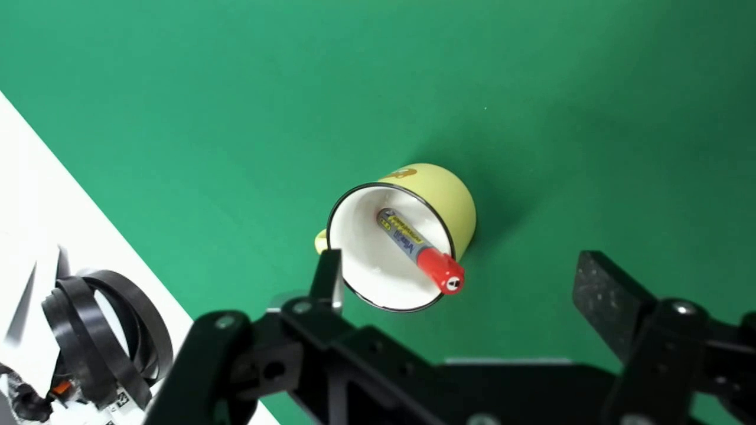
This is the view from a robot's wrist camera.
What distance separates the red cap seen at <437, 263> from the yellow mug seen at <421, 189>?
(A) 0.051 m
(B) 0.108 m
A
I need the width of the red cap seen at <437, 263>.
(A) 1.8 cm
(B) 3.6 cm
A
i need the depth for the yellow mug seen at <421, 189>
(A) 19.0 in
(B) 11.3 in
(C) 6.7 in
B
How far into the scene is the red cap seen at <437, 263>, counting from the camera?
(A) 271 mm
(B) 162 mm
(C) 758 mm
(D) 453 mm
A
